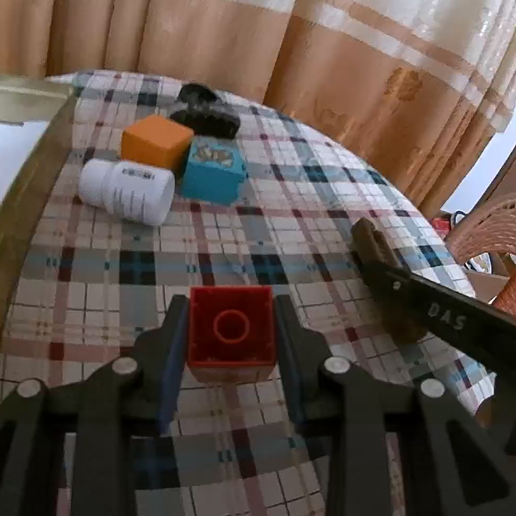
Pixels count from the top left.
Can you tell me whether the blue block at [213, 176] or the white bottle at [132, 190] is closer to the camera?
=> The white bottle.
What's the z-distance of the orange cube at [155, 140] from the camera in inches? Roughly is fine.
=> ~8 in.
